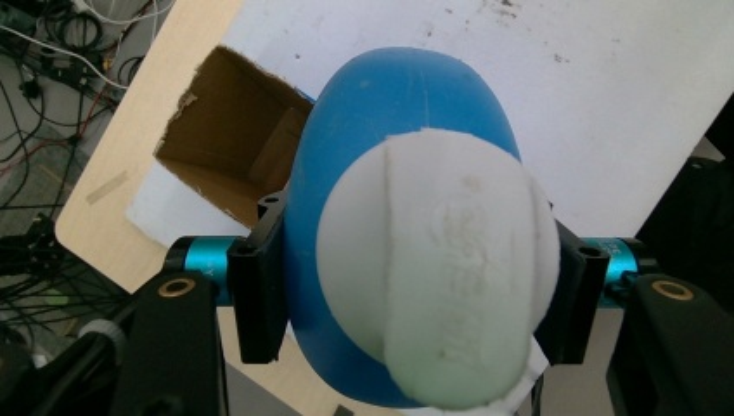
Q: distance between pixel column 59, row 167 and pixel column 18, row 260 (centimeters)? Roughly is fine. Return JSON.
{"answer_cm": 30}
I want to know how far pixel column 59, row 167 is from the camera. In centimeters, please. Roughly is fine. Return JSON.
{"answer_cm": 117}
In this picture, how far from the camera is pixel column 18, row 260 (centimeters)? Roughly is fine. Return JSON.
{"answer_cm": 108}
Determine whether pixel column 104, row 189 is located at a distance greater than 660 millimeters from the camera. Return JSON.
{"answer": false}
